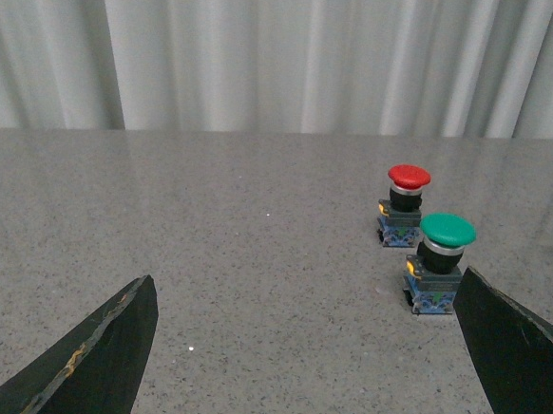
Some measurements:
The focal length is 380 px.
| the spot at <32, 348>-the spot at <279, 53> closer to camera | spot at <32, 348> |
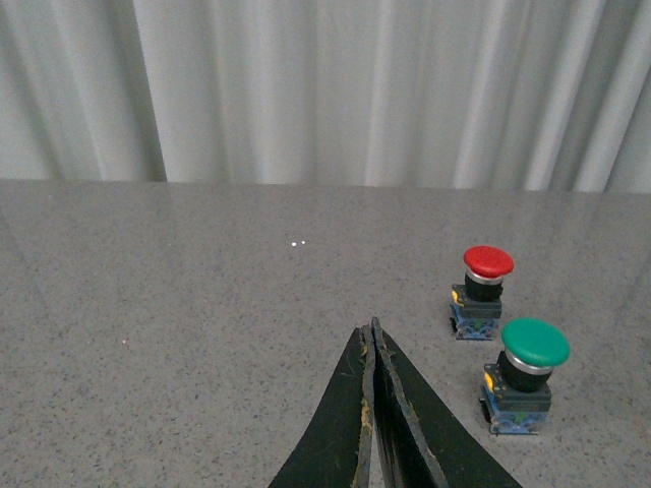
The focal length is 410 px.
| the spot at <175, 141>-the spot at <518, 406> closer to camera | spot at <518, 406> |
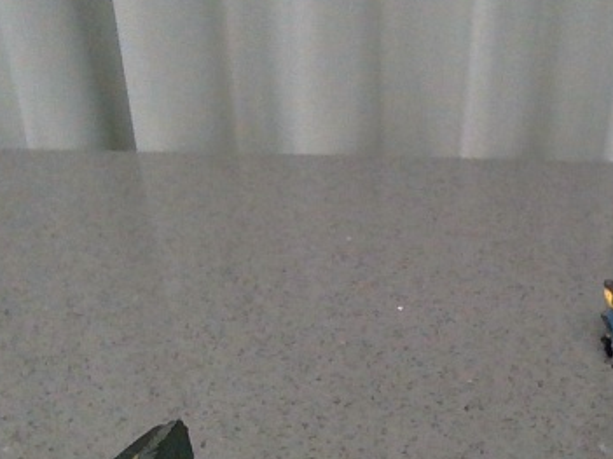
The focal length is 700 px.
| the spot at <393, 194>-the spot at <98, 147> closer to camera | spot at <393, 194> |
